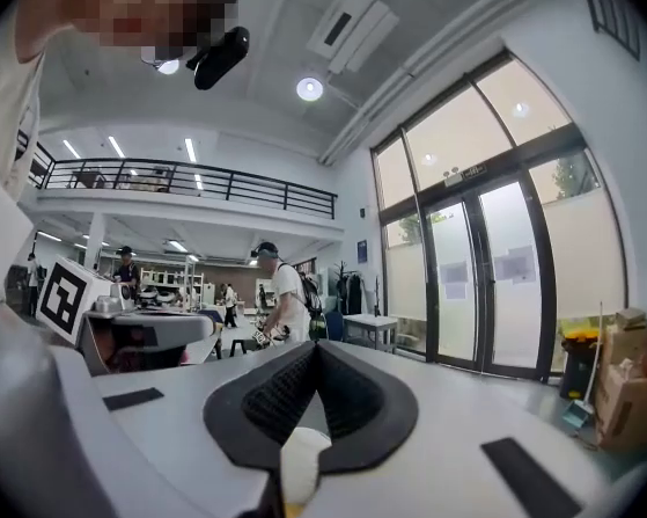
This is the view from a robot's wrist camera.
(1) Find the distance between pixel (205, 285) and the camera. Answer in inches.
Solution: Roughly 283.1 in from the viewpoint.
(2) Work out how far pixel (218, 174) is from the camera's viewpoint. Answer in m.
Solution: It's 3.510 m away.
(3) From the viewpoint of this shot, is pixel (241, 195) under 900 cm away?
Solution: Yes.
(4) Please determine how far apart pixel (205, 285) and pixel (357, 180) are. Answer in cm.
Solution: It's about 779.8 cm.
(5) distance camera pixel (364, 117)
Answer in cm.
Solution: Around 328.5 cm.
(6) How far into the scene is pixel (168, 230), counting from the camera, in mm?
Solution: Somewhere near 3914 mm.
